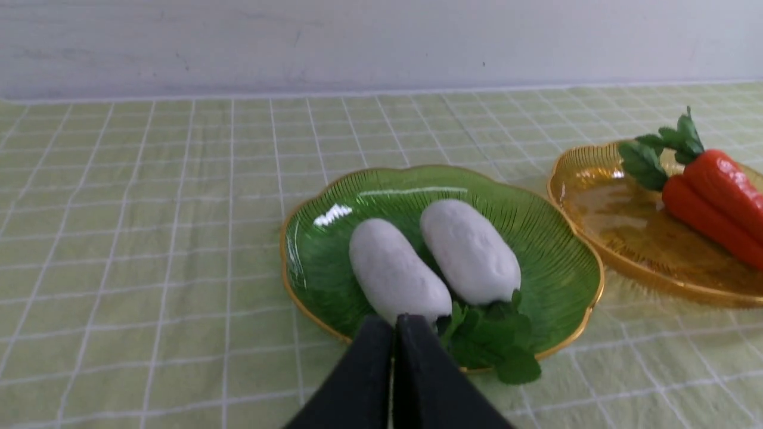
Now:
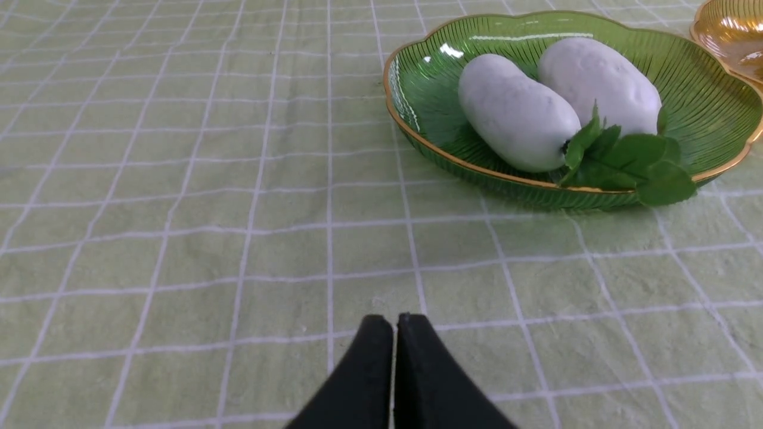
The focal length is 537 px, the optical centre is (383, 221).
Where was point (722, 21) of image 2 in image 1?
[575, 172]
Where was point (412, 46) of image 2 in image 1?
[308, 204]
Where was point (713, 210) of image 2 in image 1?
[564, 366]
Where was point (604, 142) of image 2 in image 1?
[467, 322]
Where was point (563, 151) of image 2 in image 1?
[435, 326]
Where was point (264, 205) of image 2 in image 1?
[160, 381]
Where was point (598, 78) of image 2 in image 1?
[466, 248]
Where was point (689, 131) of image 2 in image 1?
[547, 283]
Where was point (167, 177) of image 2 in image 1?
[61, 351]
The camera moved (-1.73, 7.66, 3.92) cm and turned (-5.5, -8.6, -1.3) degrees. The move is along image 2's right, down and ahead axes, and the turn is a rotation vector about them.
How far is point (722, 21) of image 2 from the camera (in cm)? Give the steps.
Match in image 1: (575, 172)
Lens distortion: small
Without the rotation = (575, 172) rotated by (5.5, 8.6, 1.3) degrees = (677, 120)
Parallax in y = 120 − 21 = 99 px
Pixels from centre = 120 − 221 = -101 px
Depth = (focal length × move down − pixels from centre × move ahead) / parallax = (537 × 7.66 − (-101) × 3.92) / 99 = (4113.42 − (-395.92)) / 99 = 4509.34 / 99 = 45.5 cm
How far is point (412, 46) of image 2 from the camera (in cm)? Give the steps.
Match in image 1: (308, 204)
Lens distortion: small
Without the rotation = (308, 204) rotated by (5.5, 8.6, 1.3) degrees = (390, 152)
Parallax in y = 152 − 46 = 106 px
Pixels from centre = 152 − 221 = -69 px
Depth = (focal length × move down − pixels from centre × move ahead) / parallax = (537 × 7.66 − (-69) × 3.92) / 106 = (4113.42 − (-270.48)) / 106 = 4383.9 / 106 = 41.4 cm
